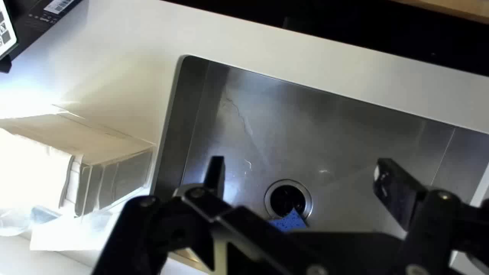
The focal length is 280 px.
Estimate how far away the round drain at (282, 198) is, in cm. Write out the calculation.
Actual size ≈ 11.5 cm
Edges: (264, 198), (311, 198)
Size in the image = 311 − 264 = 47 px
Depth = focal length × actual size / size in the image = 280 × 11.5 / 47 = 68.5 cm
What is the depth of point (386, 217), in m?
0.651
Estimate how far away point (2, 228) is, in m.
0.494
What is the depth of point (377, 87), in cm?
48.6
